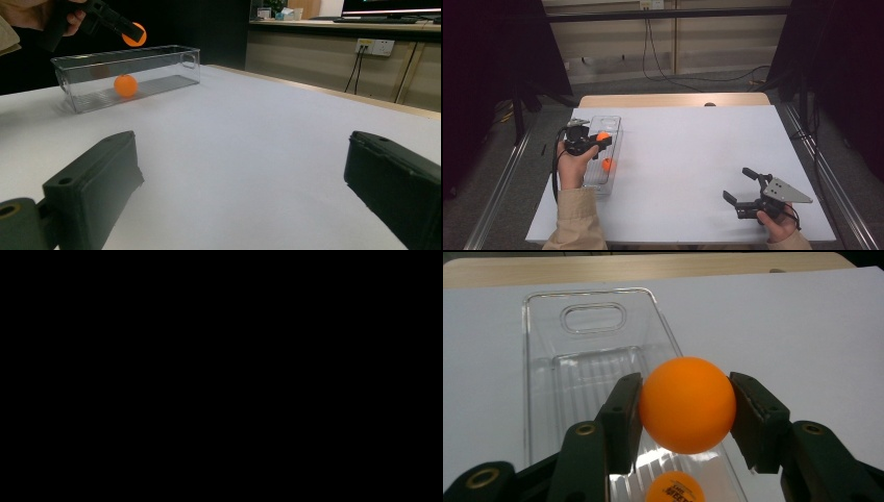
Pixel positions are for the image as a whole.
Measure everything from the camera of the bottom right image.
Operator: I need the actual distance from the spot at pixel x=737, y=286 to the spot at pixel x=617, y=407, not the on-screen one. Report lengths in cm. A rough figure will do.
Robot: Straight line: 34 cm.
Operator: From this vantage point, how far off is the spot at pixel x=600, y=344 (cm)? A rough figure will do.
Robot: Maybe 24 cm.
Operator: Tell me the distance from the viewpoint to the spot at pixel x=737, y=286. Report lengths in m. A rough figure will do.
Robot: About 0.35 m from the camera.
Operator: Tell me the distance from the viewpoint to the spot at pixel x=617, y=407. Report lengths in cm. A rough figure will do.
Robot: About 7 cm from the camera.
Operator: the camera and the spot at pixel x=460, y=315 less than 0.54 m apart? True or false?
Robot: true
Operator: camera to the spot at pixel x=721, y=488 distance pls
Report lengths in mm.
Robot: 185 mm or so.
